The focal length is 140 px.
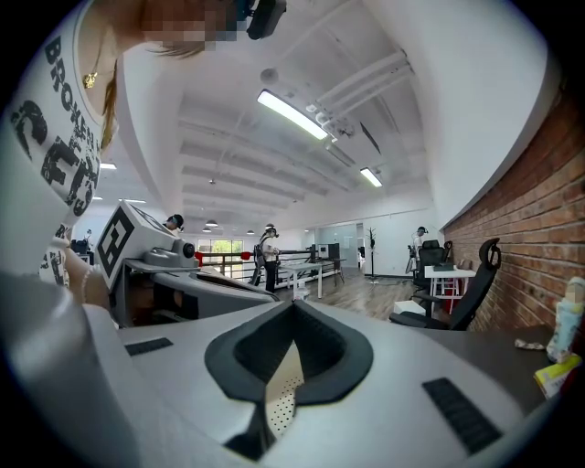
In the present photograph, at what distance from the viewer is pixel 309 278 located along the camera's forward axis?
4583mm

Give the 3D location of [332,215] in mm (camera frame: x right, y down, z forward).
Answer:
(1607, -747, 5767)

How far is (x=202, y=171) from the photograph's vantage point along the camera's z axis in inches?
151.95

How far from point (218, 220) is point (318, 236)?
4654mm

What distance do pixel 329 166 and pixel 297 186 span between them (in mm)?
1508

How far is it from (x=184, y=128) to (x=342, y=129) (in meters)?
3.21

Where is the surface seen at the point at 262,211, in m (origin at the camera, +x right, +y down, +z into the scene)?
(-1.541, -1.021, 6.530)

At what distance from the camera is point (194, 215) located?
18.414 feet

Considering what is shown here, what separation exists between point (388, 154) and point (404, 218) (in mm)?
2172

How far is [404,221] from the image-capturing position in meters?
3.71

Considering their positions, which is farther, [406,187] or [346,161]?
[406,187]

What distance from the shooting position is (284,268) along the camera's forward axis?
2617 millimetres

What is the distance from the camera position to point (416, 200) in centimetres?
341.8

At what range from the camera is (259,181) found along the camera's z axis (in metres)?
5.02

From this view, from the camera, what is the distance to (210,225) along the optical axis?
5.64 m

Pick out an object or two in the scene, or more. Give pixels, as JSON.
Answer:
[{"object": "box wall", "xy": [281, 388]}, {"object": "black office chair", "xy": [472, 299]}]

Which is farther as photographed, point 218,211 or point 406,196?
point 218,211

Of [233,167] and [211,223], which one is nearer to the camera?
[233,167]
